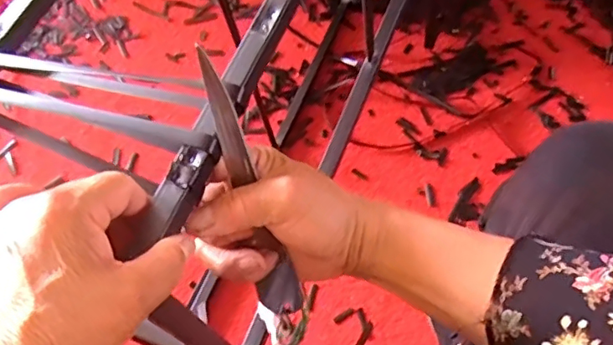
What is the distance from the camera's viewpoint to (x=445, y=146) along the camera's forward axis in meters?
0.917

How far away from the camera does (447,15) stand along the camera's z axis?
100.6 cm

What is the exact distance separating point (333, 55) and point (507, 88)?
1.022 ft

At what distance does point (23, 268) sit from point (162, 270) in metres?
0.055

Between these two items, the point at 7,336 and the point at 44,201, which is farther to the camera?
the point at 44,201

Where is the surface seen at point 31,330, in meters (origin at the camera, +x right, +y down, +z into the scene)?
(-0.103, 0.059, 0.205)

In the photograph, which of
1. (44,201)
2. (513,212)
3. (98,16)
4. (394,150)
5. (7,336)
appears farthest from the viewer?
(98,16)

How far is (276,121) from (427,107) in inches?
10.33

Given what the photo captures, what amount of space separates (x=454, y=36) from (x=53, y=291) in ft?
3.055

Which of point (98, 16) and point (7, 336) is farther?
point (98, 16)

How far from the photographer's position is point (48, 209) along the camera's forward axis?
8.75 inches

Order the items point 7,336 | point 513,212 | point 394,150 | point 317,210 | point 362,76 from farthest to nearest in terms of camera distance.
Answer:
point 394,150
point 362,76
point 513,212
point 317,210
point 7,336

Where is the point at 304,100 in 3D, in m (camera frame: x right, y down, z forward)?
(-0.004, -0.123, 0.936)

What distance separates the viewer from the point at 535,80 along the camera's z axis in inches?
38.94

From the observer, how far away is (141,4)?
1.016 metres

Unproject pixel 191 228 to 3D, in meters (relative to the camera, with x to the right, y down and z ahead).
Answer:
(-0.059, 0.029, 0.282)

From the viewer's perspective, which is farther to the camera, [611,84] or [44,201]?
[611,84]

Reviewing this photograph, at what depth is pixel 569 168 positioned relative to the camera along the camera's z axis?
1.286ft

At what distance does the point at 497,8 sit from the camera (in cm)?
104.6

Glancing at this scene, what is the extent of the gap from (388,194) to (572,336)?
1.958ft

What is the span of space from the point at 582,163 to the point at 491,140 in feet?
1.808

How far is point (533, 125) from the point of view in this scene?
0.942 metres

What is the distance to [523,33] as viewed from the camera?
1039 millimetres
